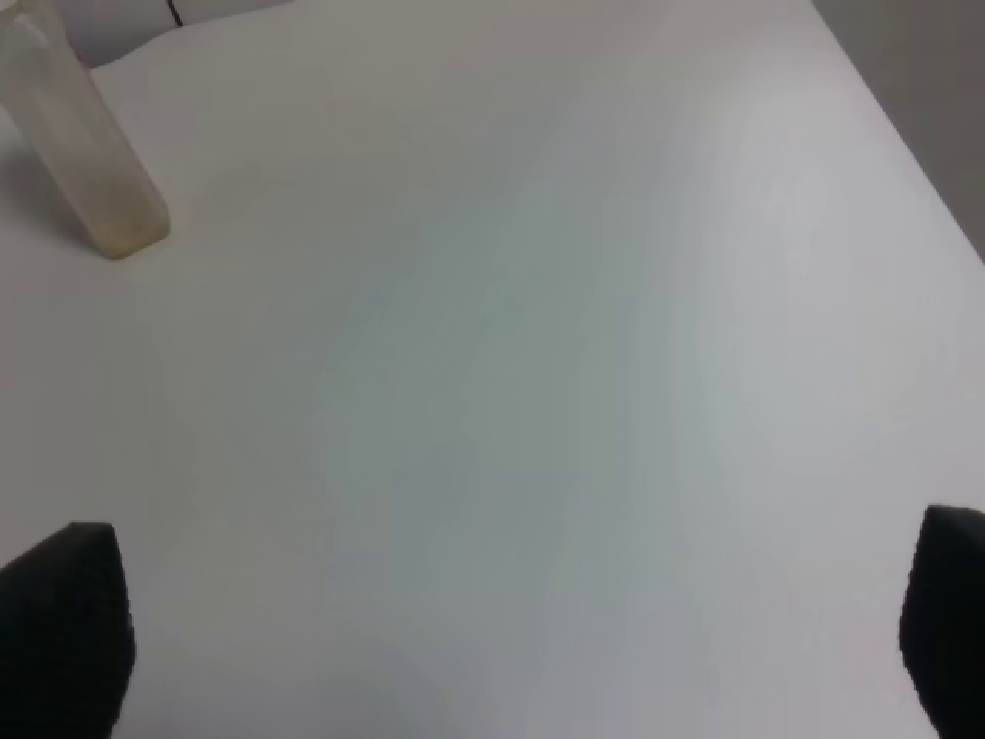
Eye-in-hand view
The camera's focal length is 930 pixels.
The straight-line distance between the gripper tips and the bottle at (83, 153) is 44.8 centimeters.
